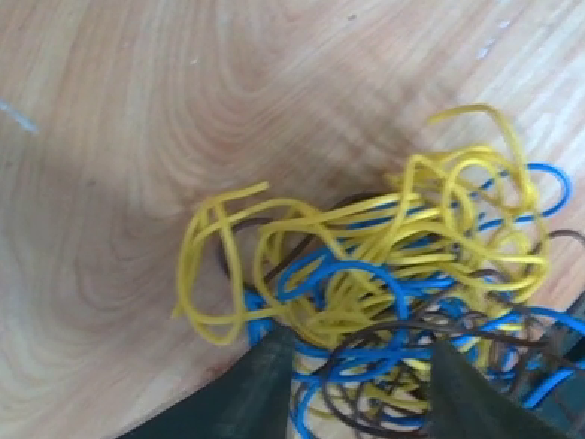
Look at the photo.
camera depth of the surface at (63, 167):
16.1cm.
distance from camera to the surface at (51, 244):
16.8cm.
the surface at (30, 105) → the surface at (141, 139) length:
2.5cm.
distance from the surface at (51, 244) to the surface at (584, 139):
16.9cm.
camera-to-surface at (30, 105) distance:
15.2cm.
